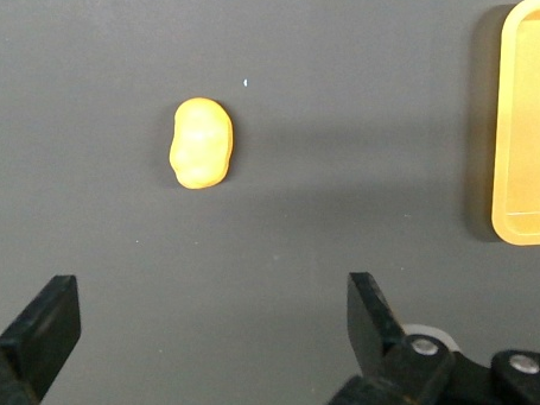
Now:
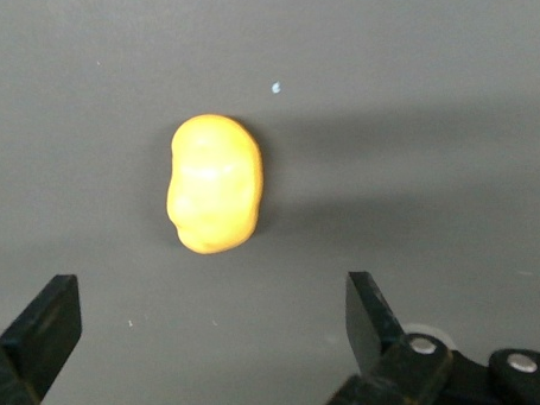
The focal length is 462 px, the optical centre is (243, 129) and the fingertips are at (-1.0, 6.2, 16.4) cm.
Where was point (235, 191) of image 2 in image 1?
[215, 149]
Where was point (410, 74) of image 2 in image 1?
[333, 79]
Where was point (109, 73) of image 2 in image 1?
[133, 65]
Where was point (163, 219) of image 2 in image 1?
[165, 165]
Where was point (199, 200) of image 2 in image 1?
[192, 153]
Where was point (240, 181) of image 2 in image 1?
[219, 142]
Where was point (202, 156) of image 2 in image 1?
[195, 124]
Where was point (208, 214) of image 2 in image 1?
[197, 162]
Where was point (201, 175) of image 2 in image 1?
[194, 136]
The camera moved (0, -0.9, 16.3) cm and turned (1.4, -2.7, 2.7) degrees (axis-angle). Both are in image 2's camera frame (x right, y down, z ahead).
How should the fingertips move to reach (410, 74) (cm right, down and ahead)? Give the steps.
Match in image 1: (333, 79)
Lens distortion: small
Without the rotation = (333, 79) rotated by (-1.4, 2.7, -2.7) degrees = (353, 85)
Parallax in x = 353 − 410 = -57 px
Pixels from centre = 353 − 243 = 110 px
Depth = (focal length × move right − pixels from centre × move ahead) ÷ parallax = (462 × 0 − 110 × 16.3) ÷ (-57) = (0 − 1793) ÷ (-57) = -1793 ÷ (-57) = 31.5 cm
Right of the camera = (x − centre x) × depth ÷ focal length = (410 − 243) × 31.5 ÷ 462 = 11.4 cm
Down from the camera = (y − centre y) × depth ÷ focal length = (74 − 129) × 31.5 ÷ 462 = -3.8 cm
From the fingertips = (right, down, depth) − fingertips = (11.4, -3.8, 31.5) − (-1.0, 6.2, 16.4) = (12.4, -10.0, 15.1) cm
Between the fingers? no
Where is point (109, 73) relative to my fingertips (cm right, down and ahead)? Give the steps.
Match in image 1: (133, 65)
Lens distortion: small
Without the rotation = (133, 65) rotated by (-1.4, 2.7, -2.7) degrees = (153, 82)
Parallax in x = 153 − 109 = 44 px
Pixels from centre = 153 − 243 = -90 px
Depth = (focal length × move right − pixels from centre × move ahead) ÷ parallax = (462 × 0 − (-90) × 16.3) ÷ 44 = (0 − (-1467)) ÷ 44 = 1467 ÷ 44 = 33.3 cm
Right of the camera = (x − centre x) × depth ÷ focal length = (109 − 243) × 33.3 ÷ 462 = -9.7 cm
Down from the camera = (y − centre y) × depth ÷ focal length = (73 − 129) × 33.3 ÷ 462 = -4.0 cm
From the fingertips = (right, down, depth) − fingertips = (-9.7, -4.0, 33.3) − (-1.0, 6.2, 16.4) = (-8.7, -10.2, 16.9) cm
Between the fingers? no
